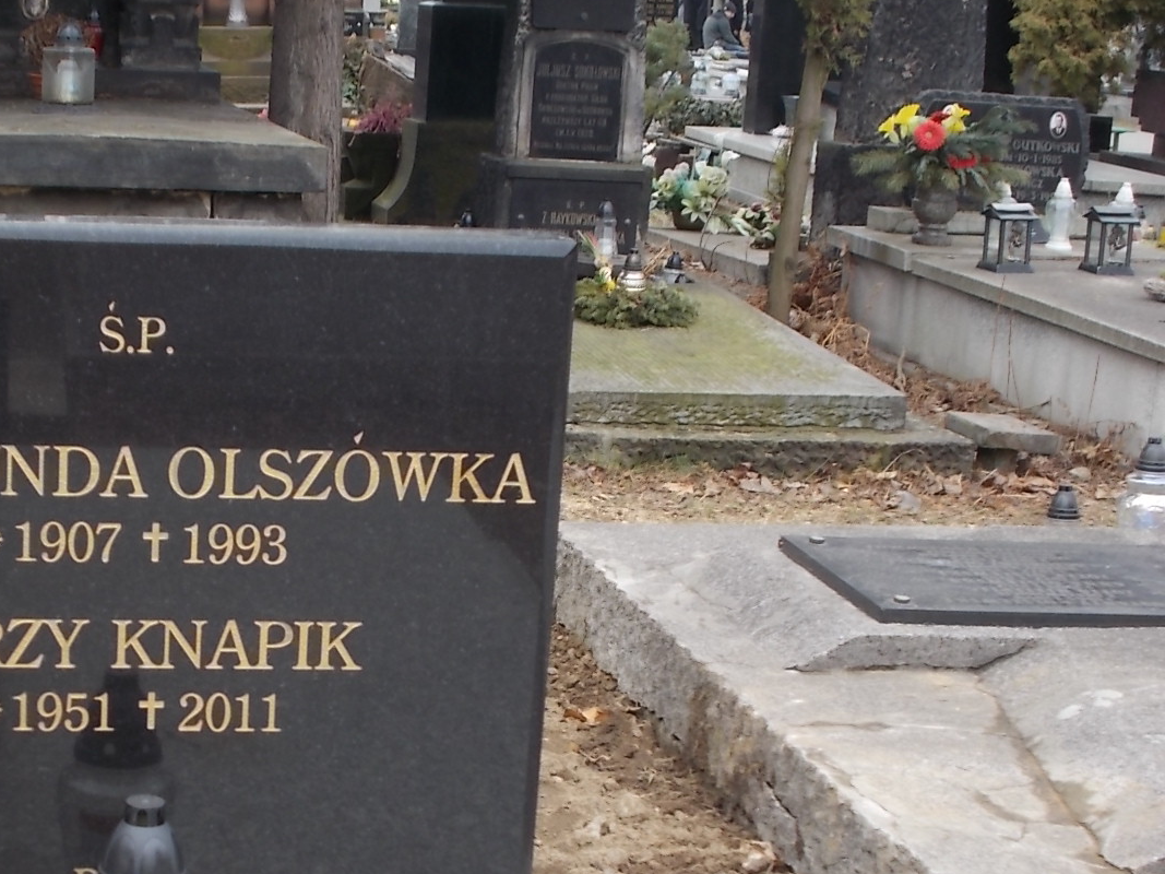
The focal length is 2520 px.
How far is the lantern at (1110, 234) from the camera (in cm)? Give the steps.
Edges: (1127, 182), (1117, 275)
True size ≈ 28.5 cm
Size in pixels = sqrt((1127 - 1117)^2 + (275 - 182)^2) = 94 px
Distance = focal length * true size / size in pixels = 2520 * 28.5 / 94 = 764.0 cm
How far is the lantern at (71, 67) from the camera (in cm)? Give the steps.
Edges: (70, 18), (66, 104)
True size ≈ 24.0 cm
Size in pixels = sqrt((70 - 66)^2 + (104 - 18)^2) = 86 px
Distance = focal length * true size / size in pixels = 2520 * 24.0 / 86 = 703.3 cm
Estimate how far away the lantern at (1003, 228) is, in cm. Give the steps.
Edges: (1008, 184), (999, 272)
True size ≈ 26.7 cm
Size in pixels = sqrt((1008 - 999)^2 + (272 - 184)^2) = 88 px
Distance = focal length * true size / size in pixels = 2520 * 26.7 / 88 = 764.6 cm
